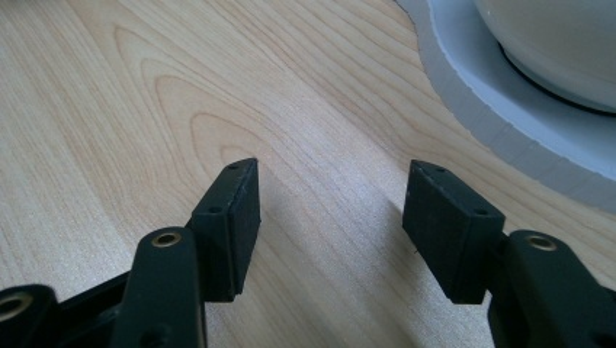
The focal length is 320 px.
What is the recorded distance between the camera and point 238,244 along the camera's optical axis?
72 mm

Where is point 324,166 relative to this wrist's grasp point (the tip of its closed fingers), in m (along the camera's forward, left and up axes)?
(0.005, 0.002, 0.009)

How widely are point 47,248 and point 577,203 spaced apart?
0.593ft

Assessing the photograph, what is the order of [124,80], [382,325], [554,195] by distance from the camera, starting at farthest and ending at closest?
1. [124,80]
2. [554,195]
3. [382,325]

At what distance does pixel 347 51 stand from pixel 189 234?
119mm

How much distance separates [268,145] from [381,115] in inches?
1.90

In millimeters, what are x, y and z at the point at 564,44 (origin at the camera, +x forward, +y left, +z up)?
(86, -70, 35)

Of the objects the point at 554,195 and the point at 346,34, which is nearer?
the point at 554,195

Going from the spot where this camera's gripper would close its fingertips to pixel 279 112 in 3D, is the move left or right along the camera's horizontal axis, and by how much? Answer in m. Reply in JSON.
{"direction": "left", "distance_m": 0.020}

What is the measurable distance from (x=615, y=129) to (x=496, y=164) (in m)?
0.040

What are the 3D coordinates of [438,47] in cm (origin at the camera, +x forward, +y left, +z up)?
(13.4, -5.6, 5.4)

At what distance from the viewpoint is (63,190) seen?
0.112 metres

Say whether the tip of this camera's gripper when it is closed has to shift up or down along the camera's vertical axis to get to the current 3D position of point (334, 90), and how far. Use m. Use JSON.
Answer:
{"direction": "up", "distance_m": 0.043}

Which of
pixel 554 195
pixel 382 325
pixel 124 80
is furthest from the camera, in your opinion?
pixel 124 80

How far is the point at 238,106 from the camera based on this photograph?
0.432ft

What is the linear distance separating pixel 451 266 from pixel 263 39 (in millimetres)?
130

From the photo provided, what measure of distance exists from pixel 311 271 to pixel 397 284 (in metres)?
0.027

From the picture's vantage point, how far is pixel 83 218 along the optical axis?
0.107 m

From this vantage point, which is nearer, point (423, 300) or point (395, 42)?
point (423, 300)

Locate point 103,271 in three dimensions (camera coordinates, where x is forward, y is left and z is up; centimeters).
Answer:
(9.8, 6.4, -3.1)

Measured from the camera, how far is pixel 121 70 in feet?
0.465

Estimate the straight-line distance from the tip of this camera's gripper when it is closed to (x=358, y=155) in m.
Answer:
0.019

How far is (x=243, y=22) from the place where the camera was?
0.522ft

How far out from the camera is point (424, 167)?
0.087 metres

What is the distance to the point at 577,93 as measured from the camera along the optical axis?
101 mm

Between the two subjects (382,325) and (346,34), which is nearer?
(382,325)

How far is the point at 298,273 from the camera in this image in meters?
0.098
